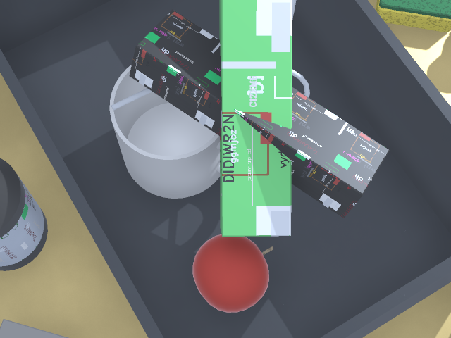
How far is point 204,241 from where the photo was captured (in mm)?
631

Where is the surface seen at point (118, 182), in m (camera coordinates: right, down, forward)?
(-0.089, 0.011, 0.649)

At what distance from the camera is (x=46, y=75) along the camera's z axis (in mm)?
685

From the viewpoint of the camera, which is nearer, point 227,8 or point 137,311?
point 137,311

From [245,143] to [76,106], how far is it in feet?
0.670

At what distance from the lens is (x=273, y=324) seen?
0.606m

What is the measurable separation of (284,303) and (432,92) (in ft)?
0.652

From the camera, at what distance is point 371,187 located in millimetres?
648

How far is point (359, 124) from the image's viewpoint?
66.9 cm

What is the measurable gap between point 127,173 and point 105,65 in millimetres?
106

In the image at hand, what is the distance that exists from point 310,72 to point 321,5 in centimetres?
7.1

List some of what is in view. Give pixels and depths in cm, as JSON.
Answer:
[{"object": "box", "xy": [313, 134], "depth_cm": 53.6}]

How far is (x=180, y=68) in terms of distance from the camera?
1.763 feet

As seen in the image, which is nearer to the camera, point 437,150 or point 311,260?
point 437,150

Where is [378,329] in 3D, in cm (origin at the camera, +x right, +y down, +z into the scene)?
(12.0, 12.6, 60.8)

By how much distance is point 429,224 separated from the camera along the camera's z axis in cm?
63.7

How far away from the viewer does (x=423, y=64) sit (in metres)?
0.694

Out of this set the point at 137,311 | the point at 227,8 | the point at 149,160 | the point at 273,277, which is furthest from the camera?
the point at 273,277
